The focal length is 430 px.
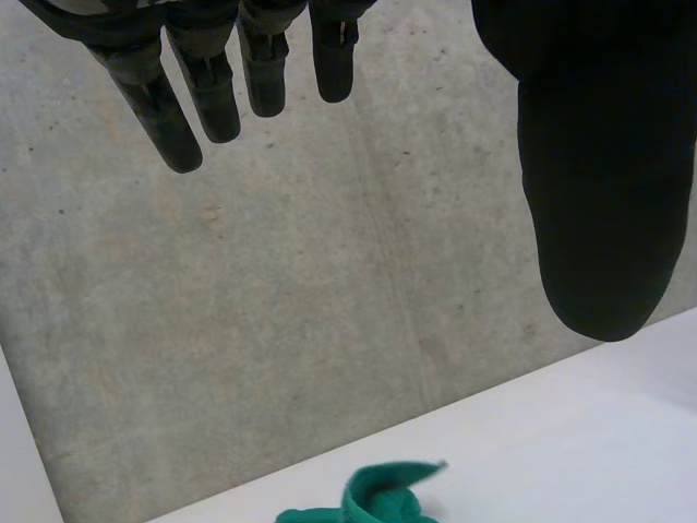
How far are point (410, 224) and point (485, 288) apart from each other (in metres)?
0.17

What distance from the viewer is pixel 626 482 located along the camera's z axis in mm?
438

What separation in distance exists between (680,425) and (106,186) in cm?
81.2

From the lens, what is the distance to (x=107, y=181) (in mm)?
614

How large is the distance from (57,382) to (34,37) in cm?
48.4

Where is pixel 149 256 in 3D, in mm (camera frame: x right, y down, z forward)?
(-291, -8, 627)

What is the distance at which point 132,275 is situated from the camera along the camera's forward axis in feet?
2.04

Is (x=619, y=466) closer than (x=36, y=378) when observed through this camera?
Yes

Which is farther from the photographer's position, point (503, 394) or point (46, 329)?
point (503, 394)

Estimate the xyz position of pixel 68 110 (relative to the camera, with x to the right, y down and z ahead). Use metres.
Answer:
(-0.396, -0.213, 0.604)

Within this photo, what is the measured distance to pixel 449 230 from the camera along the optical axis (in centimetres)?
72.1

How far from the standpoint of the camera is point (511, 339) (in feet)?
2.45

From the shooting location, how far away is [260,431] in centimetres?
66.1

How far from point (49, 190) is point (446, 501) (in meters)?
0.67

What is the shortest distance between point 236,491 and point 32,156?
56.6 cm

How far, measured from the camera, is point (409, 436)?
2.154 feet

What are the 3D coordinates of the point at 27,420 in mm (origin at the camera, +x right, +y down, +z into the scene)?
(-450, 224, 595)

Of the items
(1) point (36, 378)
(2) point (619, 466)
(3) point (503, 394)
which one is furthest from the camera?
(3) point (503, 394)

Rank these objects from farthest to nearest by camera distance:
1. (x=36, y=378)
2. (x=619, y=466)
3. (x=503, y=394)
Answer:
(x=503, y=394), (x=36, y=378), (x=619, y=466)

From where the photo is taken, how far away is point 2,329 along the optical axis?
0.59 m

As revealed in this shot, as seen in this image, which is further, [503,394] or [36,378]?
[503,394]

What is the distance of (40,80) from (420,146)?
563 millimetres

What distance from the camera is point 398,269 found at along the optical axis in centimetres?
70.3
